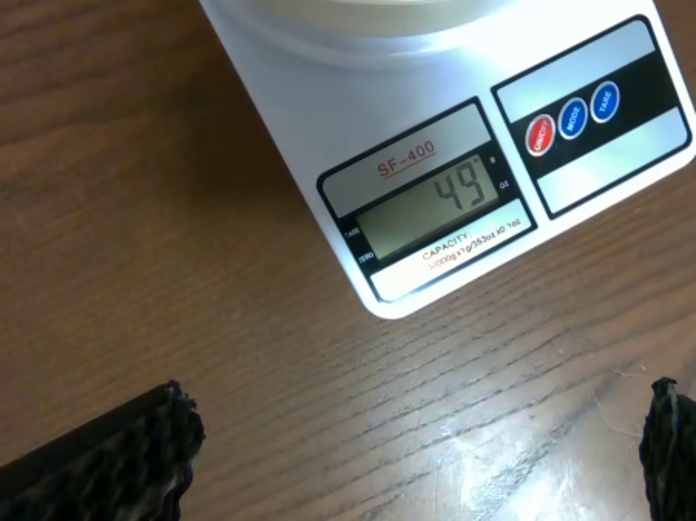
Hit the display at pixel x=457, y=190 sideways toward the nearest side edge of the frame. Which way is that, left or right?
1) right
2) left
1
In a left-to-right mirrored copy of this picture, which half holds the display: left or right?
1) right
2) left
2
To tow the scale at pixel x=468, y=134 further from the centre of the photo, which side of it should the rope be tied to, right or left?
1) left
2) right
2
